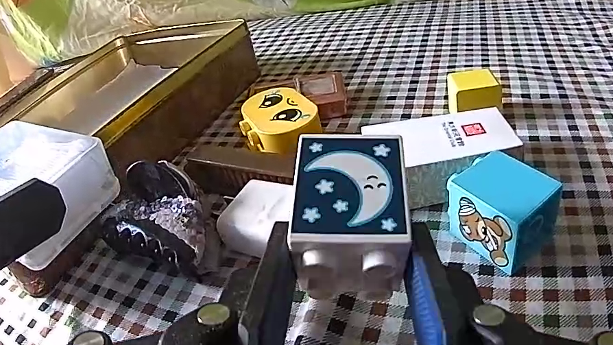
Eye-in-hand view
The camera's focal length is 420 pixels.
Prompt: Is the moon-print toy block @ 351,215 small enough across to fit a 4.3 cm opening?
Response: yes

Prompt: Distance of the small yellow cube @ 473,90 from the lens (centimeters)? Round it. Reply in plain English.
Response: Relative to the camera, the small yellow cube @ 473,90 sits at a depth of 24 cm.

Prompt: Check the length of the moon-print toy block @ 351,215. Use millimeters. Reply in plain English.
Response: The true length of the moon-print toy block @ 351,215, not its pixel size, is 45 mm.

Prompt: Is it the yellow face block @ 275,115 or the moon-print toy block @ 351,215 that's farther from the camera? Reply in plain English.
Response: Of the yellow face block @ 275,115 and the moon-print toy block @ 351,215, the more remote from the camera is the yellow face block.

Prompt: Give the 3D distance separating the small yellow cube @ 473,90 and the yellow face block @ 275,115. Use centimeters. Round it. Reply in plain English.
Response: A string stretched from the small yellow cube @ 473,90 to the yellow face block @ 275,115 would measure 12 cm.

